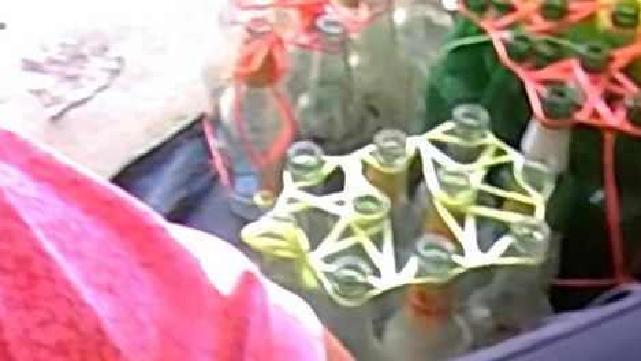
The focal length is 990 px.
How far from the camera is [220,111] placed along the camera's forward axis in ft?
3.291

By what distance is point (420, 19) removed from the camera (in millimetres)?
1069

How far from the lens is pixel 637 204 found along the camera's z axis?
84.0cm

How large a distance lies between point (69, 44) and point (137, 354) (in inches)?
42.01

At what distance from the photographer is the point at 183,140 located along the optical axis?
1.089 metres

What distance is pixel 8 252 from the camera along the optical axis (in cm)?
22.7

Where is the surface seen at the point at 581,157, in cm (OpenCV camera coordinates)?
(24.1, -2.1, 90.8)

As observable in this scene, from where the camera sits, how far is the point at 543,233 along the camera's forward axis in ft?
2.331

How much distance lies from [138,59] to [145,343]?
100.0cm

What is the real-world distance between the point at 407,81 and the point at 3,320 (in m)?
0.794

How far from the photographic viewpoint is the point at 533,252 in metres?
0.706

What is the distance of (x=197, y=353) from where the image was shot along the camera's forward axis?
266 mm

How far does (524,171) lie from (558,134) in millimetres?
76

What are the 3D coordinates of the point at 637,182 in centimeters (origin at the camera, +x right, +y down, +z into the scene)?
(26.7, 0.2, 82.6)

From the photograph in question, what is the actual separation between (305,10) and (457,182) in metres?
0.234

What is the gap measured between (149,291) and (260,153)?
686mm

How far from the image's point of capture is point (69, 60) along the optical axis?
1.218 meters

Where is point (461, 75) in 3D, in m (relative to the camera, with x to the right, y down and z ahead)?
(0.135, -0.100, 0.946)
